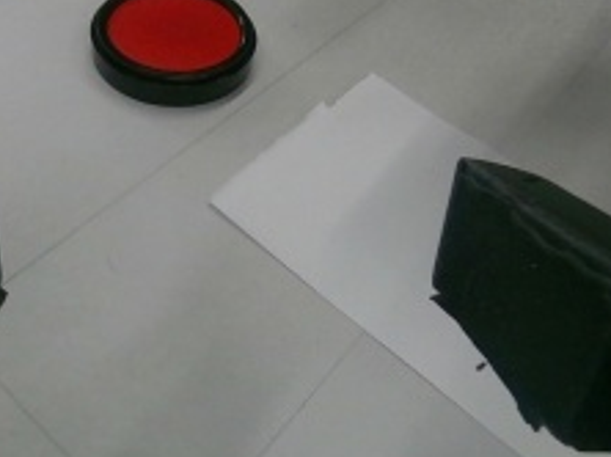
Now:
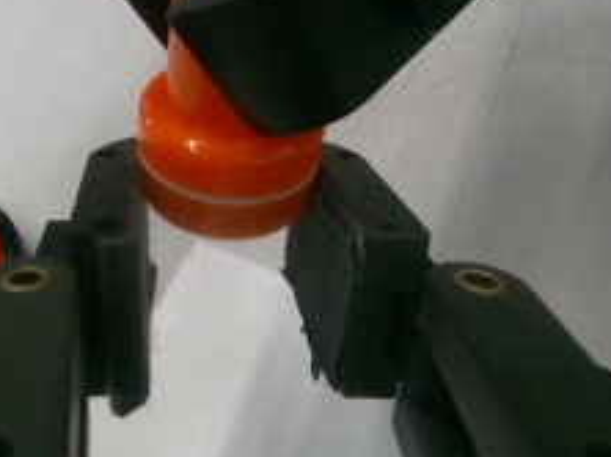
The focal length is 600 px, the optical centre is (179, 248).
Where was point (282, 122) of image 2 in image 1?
moved
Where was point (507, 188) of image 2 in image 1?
[578, 115]
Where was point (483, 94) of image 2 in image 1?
[575, 63]
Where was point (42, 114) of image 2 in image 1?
out of view
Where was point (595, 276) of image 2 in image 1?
out of view
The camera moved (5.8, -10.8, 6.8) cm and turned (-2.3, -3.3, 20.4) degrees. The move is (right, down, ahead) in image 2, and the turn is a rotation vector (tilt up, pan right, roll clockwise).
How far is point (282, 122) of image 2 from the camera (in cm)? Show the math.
In image 1: it moved, so can't triangulate
Depth ≈ 7.1 cm
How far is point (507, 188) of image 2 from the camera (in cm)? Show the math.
In image 1: (578, 115)
Lens distortion: small
Corrected for the turn = (578, 115) rotated by (2.3, 3.3, -20.4) degrees = (555, -60)
Shift in y = -60 - 188 = -248 px
Pixels from centre = -60 - 248 = -308 px
Depth = (focal length * move down - pixels from centre * move ahead) / shift = (600 * (-10.8) - (-308) * 6.8) / (-248) = (-6480 - (-2094.4)) / (-248) = -4385.6 / (-248) = 17.7 cm
